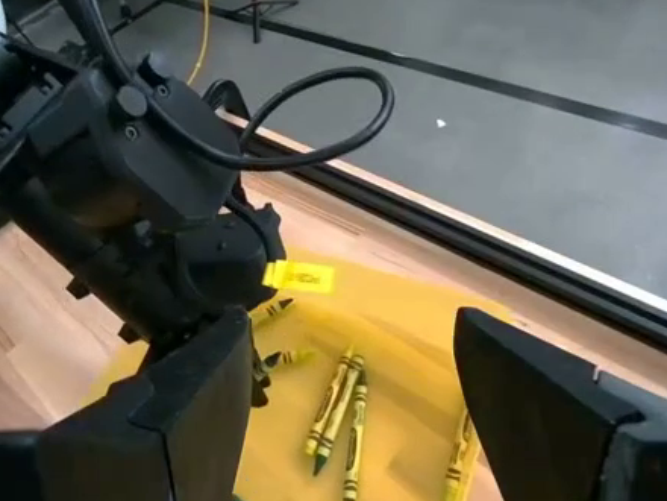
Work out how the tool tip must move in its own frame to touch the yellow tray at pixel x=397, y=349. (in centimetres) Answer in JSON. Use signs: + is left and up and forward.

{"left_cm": -5.3, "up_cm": -15.8, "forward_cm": 23.7}

